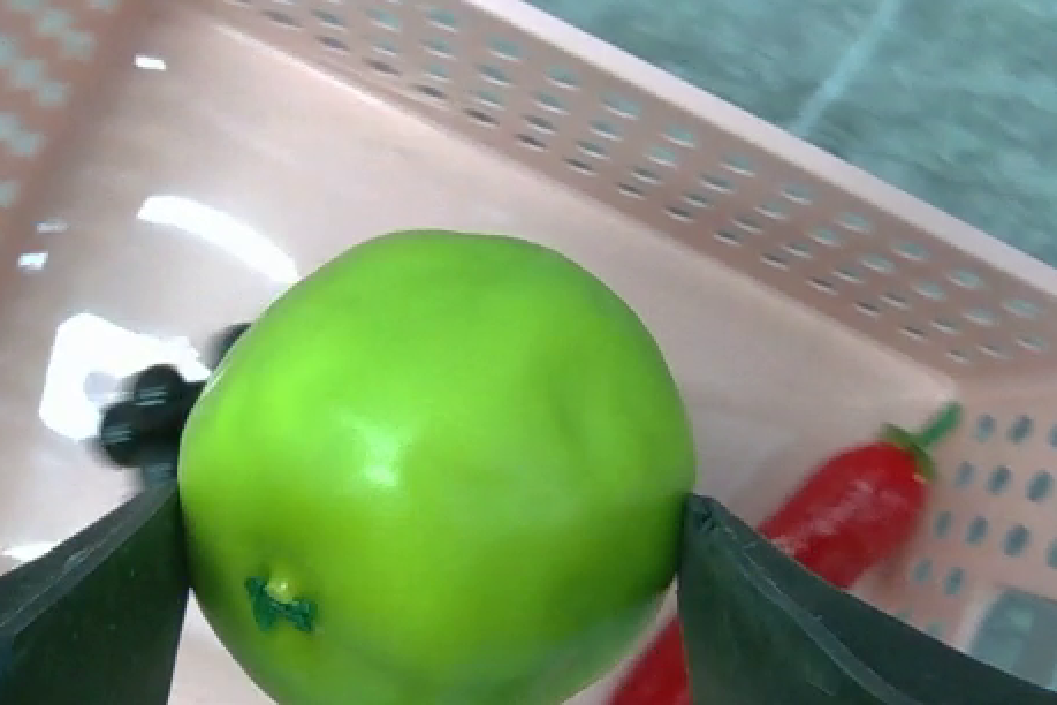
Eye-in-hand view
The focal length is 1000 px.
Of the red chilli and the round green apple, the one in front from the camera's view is the round green apple.
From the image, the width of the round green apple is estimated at 2.9in.
